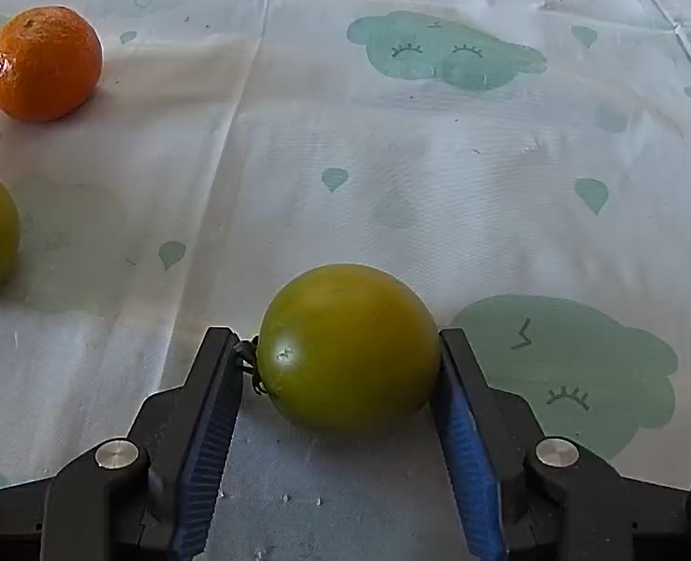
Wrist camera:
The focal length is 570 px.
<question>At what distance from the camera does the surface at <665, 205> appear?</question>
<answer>It's about 15.4 cm away.</answer>
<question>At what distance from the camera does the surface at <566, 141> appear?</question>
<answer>It's about 16.7 cm away.</answer>
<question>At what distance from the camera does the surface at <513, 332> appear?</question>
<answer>It's about 13.3 cm away.</answer>
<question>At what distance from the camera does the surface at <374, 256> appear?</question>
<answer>It's about 14.4 cm away.</answer>
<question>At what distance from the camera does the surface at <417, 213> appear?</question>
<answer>It's about 15.1 cm away.</answer>
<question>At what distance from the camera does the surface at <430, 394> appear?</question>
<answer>It's about 11.0 cm away.</answer>
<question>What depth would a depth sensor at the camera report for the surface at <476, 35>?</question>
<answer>About 19.5 cm from the camera.</answer>
